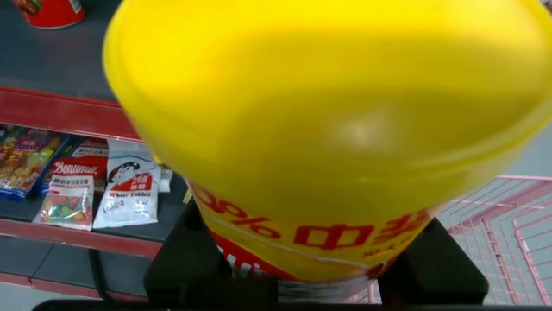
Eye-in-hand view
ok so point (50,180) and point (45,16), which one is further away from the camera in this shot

point (50,180)

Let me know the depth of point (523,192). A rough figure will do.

57 centimeters

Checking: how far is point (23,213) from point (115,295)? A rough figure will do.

43 centimeters

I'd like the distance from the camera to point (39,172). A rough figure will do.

67 centimeters

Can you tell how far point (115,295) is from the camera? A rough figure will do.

91 centimeters

